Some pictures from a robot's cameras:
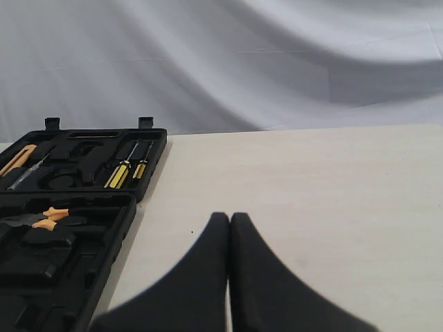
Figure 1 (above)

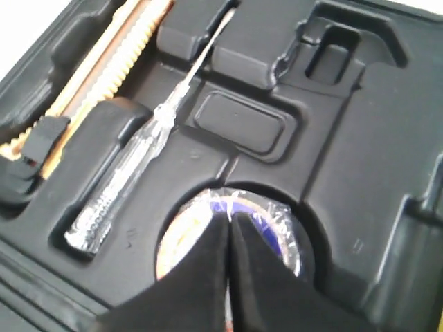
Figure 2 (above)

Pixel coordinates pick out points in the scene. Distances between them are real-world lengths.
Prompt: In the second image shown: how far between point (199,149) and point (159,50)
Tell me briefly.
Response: The distance is about 0.059 m.

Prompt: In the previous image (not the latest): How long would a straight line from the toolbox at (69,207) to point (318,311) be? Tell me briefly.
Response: Somewhere around 0.464 m.

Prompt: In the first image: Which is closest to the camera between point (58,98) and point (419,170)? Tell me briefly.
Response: Point (419,170) is closer.

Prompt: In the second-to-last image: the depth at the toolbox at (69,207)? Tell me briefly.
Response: I'd estimate 0.466 m.

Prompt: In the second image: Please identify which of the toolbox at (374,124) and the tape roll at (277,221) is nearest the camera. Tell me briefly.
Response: The tape roll sits closer.

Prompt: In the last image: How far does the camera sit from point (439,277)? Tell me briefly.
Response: The depth is 0.124 m.

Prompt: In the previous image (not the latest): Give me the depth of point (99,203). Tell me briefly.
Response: Estimated at 0.471 m.

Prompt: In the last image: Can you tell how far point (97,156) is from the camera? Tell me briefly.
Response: Around 0.144 m.

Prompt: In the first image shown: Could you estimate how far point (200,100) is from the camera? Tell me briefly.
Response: That's 1.095 m.

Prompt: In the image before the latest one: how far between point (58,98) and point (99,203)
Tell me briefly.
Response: It comes to 0.789 m.

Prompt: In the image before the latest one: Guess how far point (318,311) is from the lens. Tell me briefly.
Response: Roughly 0.061 m.

